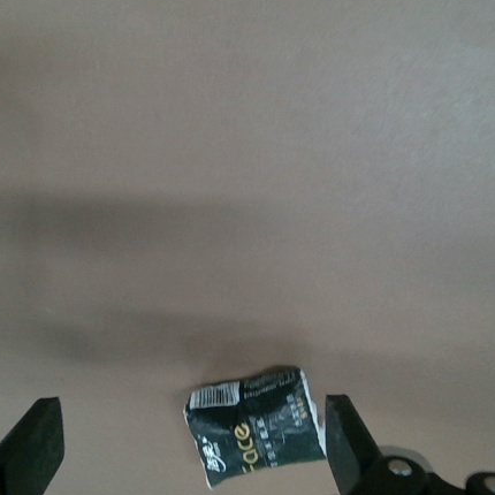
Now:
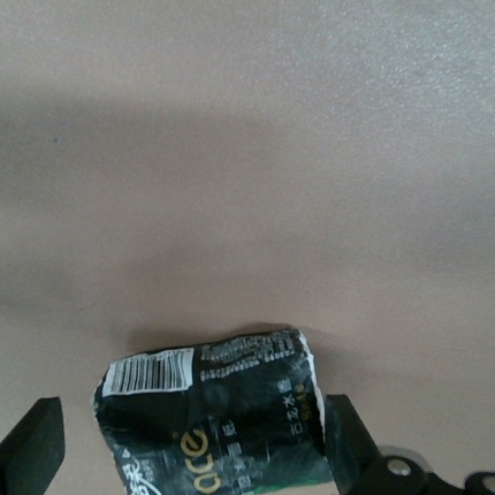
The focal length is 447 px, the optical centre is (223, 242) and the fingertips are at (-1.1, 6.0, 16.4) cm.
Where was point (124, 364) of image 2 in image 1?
[200, 392]
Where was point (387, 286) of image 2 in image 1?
[351, 340]
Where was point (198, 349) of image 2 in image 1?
[242, 382]
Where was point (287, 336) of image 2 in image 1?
[292, 372]
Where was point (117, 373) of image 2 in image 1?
[197, 397]
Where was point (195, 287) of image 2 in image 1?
[238, 345]
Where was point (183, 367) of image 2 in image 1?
[234, 392]
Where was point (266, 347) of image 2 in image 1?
[280, 378]
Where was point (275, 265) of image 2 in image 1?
[284, 331]
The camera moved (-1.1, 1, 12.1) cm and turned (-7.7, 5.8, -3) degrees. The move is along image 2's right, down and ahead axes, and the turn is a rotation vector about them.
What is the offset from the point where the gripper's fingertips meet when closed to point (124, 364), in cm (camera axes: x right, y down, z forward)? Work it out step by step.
Match in image 1: (200, 392)
Lens distortion: small
With the camera's turn undone = (200, 392) rotated by (7.7, -5.8, 3) degrees = (150, 326)
Disparity in y = 326 - 364 = -38 px
Pixels from centre = 326 - 242 = 84 px
Depth = (focal length * move down - pixels from centre * move ahead) / disparity = (447 * 1 - 84 * 12.1) / (-38) = (447 - 1016.4) / (-38) = -569.4 / (-38) = 15.0 cm
Right of the camera = (x - centre x) * depth / focal length = (124 - 223) * 15.0 / 447 = -3.3 cm
Down from the camera = (y - centre y) * depth / focal length = (364 - 242) * 15.0 / 447 = 4.1 cm
Offset = (right, down, depth) - fingertips = (-3.3, 4.1, 15.0) - (-1.1, 6.0, 16.4) = (-2.2, -1.9, -1.4) cm
Between the fingers? no
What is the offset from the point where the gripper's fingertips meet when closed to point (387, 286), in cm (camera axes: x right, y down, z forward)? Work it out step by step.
Match in image 1: (351, 340)
Lens distortion: small
With the camera's turn undone = (351, 340) rotated by (7.7, -5.8, 3) degrees = (298, 282)
Disparity in x = 298 - 387 = -89 px
Pixels from centre = 298 - 223 = 75 px
Depth = (focal length * move right - pixels from centre * move ahead) / disparity = (447 * (-1.1) - 75 * 12.1) / (-89) = (-491.7 - 907.5) / (-89) = -1399.2 / (-89) = 15.7 cm
Right of the camera = (x - centre x) * depth / focal length = (387 - 223) * 15.7 / 447 = 5.8 cm
Down from the camera = (y - centre y) * depth / focal length = (286 - 242) * 15.7 / 447 = 1.5 cm
Offset = (right, down, depth) - fingertips = (5.8, 1.5, 15.7) - (-1.1, 6.0, 16.4) = (6.9, -4.5, -0.7) cm
Between the fingers? no
